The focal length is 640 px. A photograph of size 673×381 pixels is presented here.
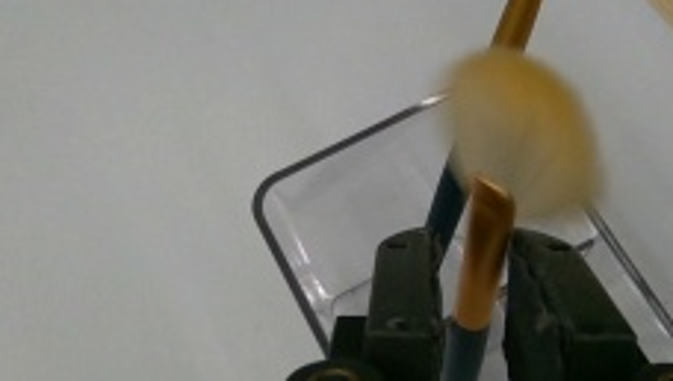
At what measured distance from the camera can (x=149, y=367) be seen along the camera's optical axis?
22.7cm

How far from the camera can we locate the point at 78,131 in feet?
0.886

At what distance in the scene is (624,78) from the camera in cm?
25.5

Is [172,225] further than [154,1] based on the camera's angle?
No

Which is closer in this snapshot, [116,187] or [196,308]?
[196,308]

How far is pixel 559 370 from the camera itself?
0.072 meters

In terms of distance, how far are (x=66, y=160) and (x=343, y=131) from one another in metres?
0.109

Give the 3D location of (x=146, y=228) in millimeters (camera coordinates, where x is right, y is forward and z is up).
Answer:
(-70, 249, -15)

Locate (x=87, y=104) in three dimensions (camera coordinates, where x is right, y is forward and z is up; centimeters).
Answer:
(-10.0, 27.5, 3.4)

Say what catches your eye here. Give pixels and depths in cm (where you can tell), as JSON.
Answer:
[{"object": "makeup brush", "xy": [479, 264], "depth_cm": 9.7}, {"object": "clear plastic holder", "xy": [314, 234]}]

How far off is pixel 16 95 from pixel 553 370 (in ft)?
0.872

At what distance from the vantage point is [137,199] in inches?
10.03

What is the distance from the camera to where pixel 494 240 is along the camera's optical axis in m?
0.095

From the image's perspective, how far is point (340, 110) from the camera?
10.23 inches

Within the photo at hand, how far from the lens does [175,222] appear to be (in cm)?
24.9

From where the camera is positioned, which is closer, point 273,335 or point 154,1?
point 273,335

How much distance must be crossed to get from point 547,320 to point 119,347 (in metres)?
0.190

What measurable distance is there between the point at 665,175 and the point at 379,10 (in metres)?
0.135
